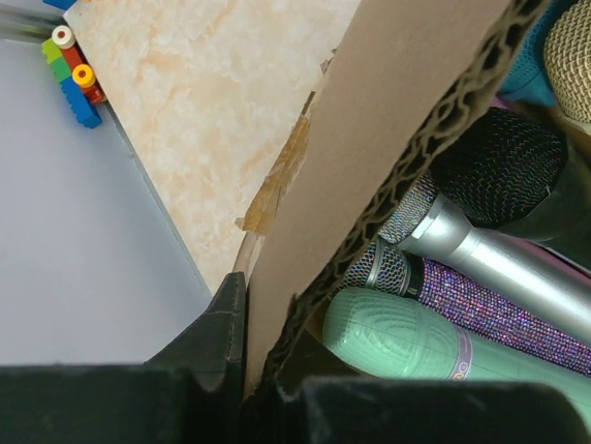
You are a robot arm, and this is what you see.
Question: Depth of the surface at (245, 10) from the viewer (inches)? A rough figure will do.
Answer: 17 inches

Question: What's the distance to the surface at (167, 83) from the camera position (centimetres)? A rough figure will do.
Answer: 50 centimetres

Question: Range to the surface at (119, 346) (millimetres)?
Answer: 467 millimetres

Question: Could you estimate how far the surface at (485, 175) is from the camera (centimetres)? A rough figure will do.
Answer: 18 centimetres

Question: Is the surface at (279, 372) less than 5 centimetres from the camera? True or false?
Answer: false

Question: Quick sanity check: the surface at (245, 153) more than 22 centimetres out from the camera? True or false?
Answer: true

